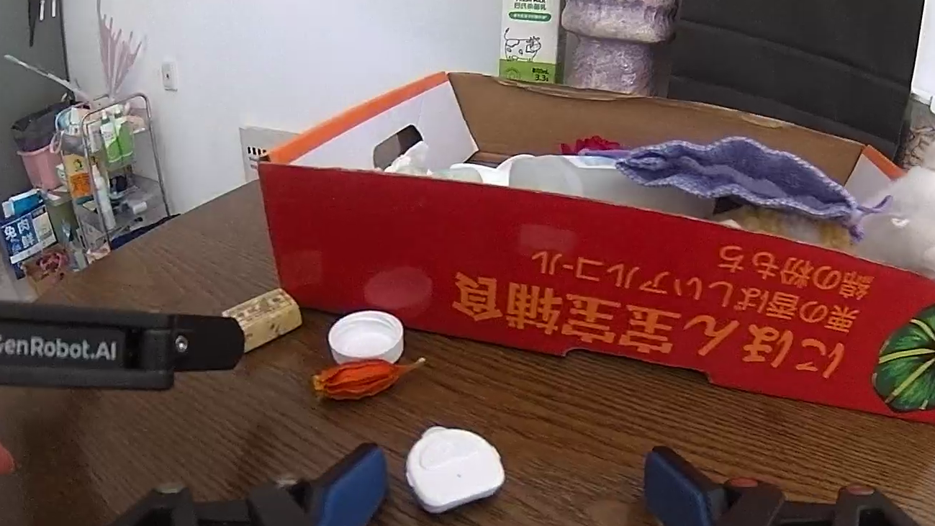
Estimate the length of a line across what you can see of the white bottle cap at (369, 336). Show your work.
Actual size ≈ 3.1 cm
Opposite edges: (327, 337), (404, 336)
Size in pixels = sqrt((404 - 327)^2 + (337 - 336)^2) = 77 px
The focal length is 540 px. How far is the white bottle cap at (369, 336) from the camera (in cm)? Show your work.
Depth = focal length * actual size / size in pixels = 540 * 3.1 / 77 = 21.7 cm
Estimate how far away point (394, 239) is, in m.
0.196
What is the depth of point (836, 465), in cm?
17.2
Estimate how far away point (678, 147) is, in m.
0.176
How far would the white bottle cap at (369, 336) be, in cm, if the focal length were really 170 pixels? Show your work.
Depth = focal length * actual size / size in pixels = 170 * 3.1 / 77 = 6.8 cm
